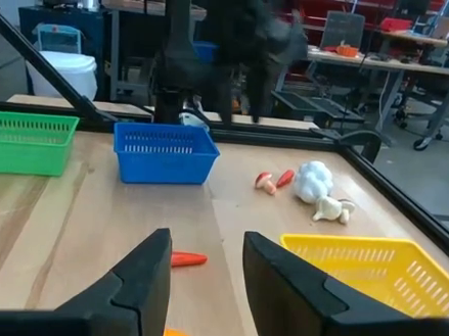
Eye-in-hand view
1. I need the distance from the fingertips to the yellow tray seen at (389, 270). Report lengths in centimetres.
33.4 cm
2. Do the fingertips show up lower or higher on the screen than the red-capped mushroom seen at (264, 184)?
lower
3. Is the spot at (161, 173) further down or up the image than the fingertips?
up
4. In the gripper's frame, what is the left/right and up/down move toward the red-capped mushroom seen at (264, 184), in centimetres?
right by 12.2 cm, down by 12.1 cm
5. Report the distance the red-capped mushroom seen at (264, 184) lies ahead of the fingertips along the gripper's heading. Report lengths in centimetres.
38.5 cm
